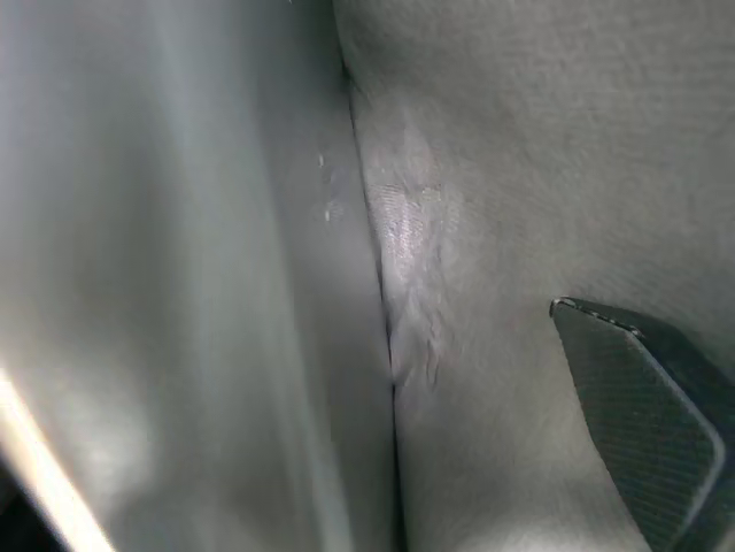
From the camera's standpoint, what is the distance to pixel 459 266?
0.407ft

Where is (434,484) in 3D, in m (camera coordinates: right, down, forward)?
(0.023, 0.069, 0.149)

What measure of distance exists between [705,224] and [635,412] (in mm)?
33

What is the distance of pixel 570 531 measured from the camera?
0.099 meters

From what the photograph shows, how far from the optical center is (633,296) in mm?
84

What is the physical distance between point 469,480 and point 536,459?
4.6 cm

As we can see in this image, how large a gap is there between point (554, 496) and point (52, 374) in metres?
0.117

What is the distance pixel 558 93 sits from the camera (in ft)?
0.256

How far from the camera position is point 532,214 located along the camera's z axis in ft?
0.354

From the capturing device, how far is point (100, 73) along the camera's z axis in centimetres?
9.8

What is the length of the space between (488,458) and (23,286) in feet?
0.473

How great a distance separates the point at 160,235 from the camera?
0.107m

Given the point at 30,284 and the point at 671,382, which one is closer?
the point at 671,382

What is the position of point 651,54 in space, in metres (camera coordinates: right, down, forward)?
(0.042, -0.033, 0.066)

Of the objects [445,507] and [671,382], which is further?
[445,507]

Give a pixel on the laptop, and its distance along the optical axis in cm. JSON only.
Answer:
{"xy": [148, 288], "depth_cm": 10.6}

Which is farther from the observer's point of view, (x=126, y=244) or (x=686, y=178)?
(x=126, y=244)

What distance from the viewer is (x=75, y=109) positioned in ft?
0.322
